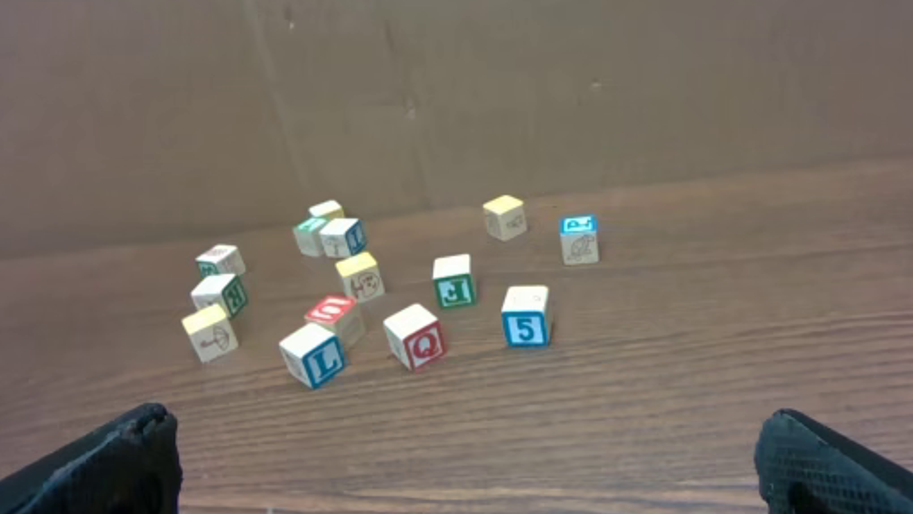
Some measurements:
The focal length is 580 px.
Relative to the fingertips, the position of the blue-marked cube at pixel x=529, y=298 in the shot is higher.
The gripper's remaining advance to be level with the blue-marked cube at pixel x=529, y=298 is 27.5 cm.
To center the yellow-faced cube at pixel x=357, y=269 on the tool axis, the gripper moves 10.7 cm left and 16.5 cm down.
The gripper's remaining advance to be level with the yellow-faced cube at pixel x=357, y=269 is 35.6 cm.
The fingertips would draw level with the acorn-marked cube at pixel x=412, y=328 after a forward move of 26.1 cm.
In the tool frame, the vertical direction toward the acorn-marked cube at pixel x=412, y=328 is down.
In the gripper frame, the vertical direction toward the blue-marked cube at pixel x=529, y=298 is down.
